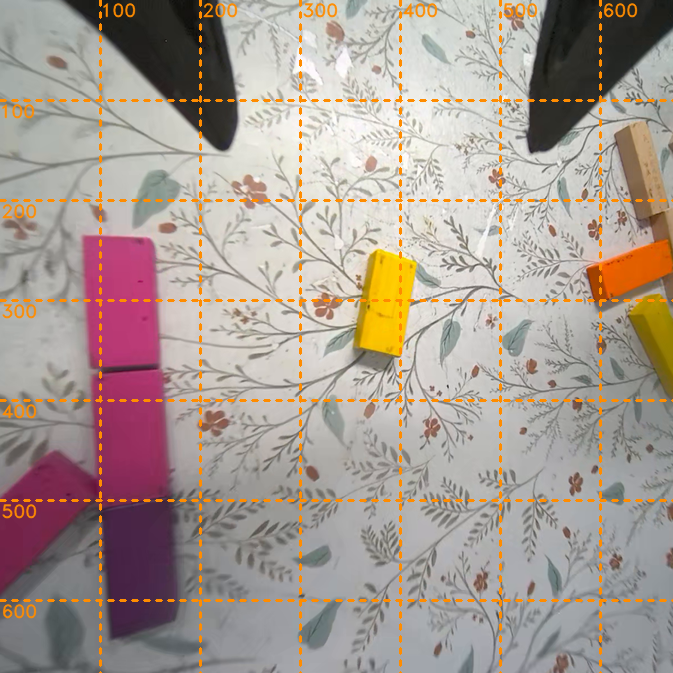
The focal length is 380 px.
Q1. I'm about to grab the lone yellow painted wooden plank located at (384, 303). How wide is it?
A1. Approximately 3.2 centimeters.

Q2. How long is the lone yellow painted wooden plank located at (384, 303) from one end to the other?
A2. 6.0 centimeters end to end.

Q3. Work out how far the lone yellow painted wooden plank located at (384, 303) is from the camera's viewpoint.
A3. Its depth is about 23.8 centimeters.

